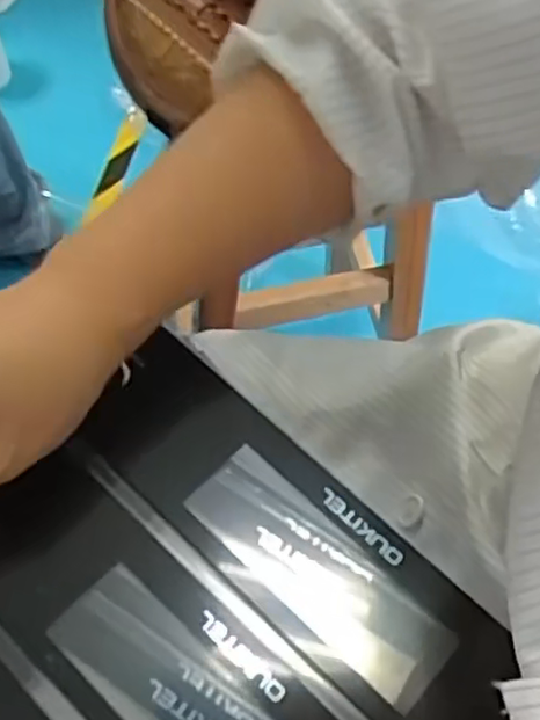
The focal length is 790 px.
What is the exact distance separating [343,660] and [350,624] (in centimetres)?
1.4

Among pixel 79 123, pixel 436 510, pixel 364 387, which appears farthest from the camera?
pixel 79 123

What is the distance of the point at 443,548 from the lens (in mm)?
396

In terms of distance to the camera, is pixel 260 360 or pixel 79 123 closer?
pixel 260 360

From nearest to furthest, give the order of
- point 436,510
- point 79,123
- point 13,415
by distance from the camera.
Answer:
point 13,415, point 436,510, point 79,123

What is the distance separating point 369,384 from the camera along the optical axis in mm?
487

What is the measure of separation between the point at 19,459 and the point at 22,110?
1458mm

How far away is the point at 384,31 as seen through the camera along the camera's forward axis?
307 millimetres

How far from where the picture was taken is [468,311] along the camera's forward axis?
1179 mm

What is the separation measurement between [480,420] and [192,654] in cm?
24.2

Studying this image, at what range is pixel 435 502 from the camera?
41.9 cm

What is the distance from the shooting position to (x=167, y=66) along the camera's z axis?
0.54 metres

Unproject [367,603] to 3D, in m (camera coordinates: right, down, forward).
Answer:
(0.039, 0.097, 0.310)

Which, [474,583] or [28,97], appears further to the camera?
[28,97]

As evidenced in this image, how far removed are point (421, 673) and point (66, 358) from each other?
179 mm

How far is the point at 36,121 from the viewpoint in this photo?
157.4 cm

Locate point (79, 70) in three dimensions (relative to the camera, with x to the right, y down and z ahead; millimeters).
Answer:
(-363, -550, 1516)

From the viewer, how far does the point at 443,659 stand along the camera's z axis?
30.2cm

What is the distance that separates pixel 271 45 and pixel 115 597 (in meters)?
0.22

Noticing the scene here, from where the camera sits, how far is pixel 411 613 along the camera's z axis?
0.31 m

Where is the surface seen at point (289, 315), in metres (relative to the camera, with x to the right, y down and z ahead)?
(0.019, -0.042, 0.768)

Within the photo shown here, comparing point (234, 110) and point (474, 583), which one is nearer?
point (234, 110)

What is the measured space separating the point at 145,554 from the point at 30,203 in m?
1.00
